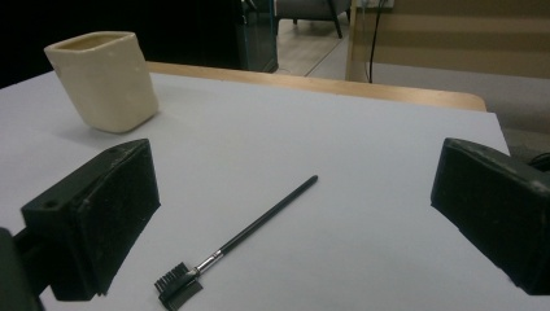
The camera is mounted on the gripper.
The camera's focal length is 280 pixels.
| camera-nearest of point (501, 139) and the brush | the brush |
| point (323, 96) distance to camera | 42 cm |
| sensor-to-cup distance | 32 cm |
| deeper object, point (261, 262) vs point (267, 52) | point (267, 52) |
